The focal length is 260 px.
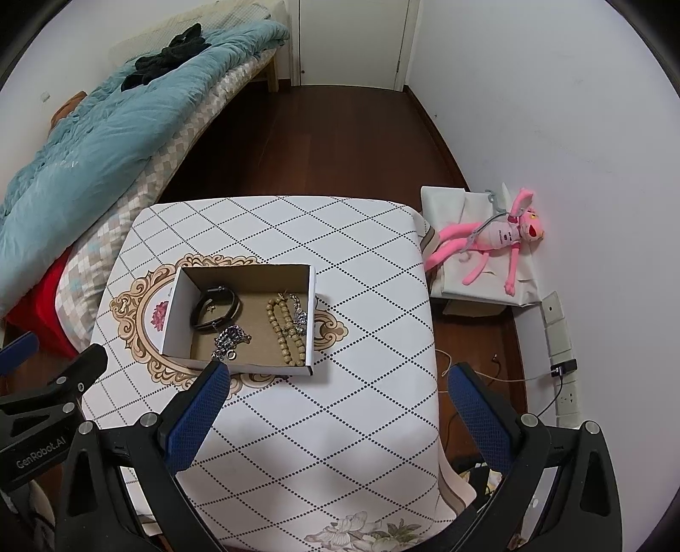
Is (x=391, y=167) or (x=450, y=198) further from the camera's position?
(x=391, y=167)

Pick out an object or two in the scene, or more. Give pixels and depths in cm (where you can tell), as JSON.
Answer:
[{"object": "pink plush toy", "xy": [493, 242], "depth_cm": 68.5}, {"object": "wooden bead string", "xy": [287, 336]}, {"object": "black bracelet", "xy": [215, 308]}, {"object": "silver chain", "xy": [230, 338]}, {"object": "white diamond-pattern cloth", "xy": [366, 323], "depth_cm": 35.0}, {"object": "open white cardboard box", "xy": [307, 314]}]

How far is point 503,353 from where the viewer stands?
771 millimetres

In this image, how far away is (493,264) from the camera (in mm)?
716

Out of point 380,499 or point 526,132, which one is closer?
point 380,499

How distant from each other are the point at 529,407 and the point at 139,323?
3.329 feet

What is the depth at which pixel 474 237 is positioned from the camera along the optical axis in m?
0.699

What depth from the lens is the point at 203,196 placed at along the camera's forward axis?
1.053 m

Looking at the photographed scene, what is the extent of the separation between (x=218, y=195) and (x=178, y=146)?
49.7cm

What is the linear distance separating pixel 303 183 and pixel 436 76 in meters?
1.126

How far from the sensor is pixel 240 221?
0.420 metres

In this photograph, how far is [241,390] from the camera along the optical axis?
30.0 centimetres

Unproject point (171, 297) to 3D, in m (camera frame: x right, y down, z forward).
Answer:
(-0.203, 0.011, 0.275)

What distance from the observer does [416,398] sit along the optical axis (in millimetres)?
305

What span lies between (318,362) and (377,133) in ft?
4.760

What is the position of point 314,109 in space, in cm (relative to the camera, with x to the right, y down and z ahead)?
(-15.9, -120.5, 146.1)

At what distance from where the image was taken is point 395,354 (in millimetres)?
332

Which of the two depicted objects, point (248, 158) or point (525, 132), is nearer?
point (525, 132)
